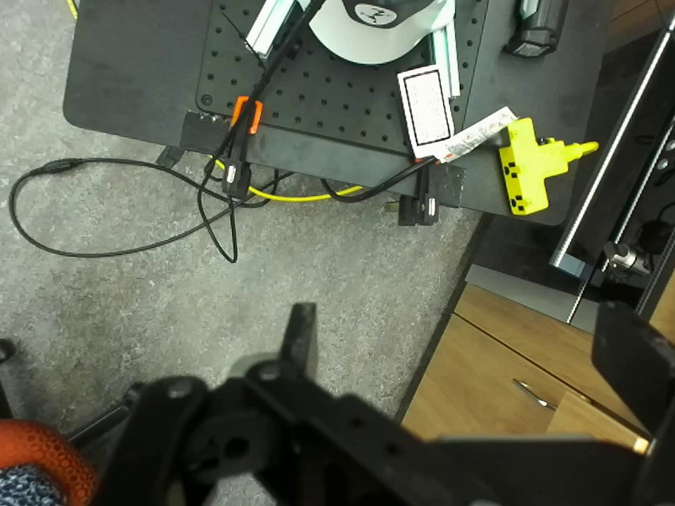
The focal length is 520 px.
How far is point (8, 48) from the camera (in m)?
1.256
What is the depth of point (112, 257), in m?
1.332
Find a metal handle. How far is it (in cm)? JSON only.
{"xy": [521, 385], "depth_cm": 86.5}
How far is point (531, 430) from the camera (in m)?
0.797
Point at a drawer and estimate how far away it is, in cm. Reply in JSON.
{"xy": [467, 401], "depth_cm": 103.5}
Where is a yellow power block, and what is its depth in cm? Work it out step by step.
Location: (534, 160)
Opposite edges: (524, 214), (552, 138)
Size in pixels = √((552 − 524)² + (214 − 138)²) = 81 px
Actual size ≈ 9.7 cm
Depth = focal length × actual size / size in pixels = 520 × 9.7 / 81 = 62.3 cm
